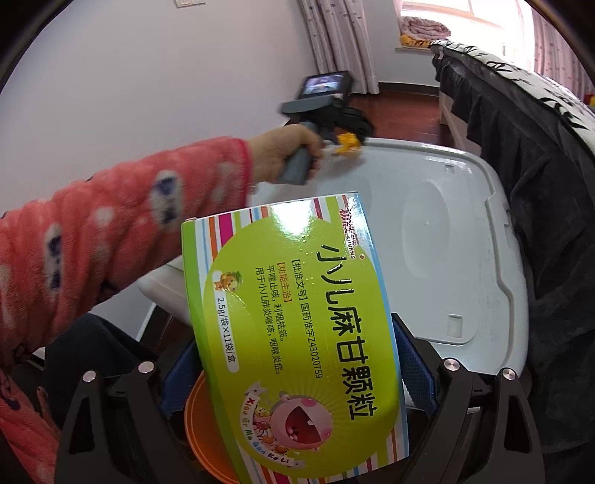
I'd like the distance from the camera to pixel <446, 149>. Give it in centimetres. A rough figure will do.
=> 35 centimetres
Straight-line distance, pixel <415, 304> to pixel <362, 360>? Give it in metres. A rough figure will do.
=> 0.18 metres
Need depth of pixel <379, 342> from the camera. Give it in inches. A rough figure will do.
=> 3 inches
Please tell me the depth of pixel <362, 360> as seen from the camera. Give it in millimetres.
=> 82 millimetres
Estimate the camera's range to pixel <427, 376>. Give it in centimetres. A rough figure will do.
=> 6 centimetres
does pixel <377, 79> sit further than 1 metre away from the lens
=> yes
